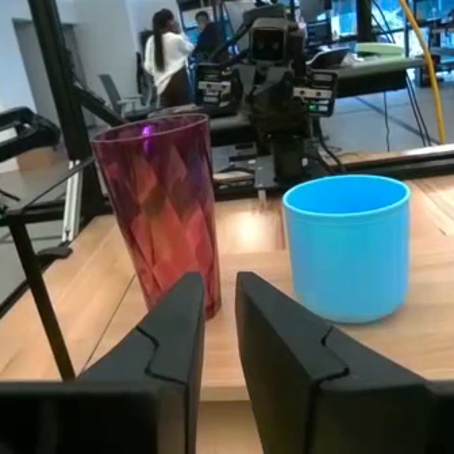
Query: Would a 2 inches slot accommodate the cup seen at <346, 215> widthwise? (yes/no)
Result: No
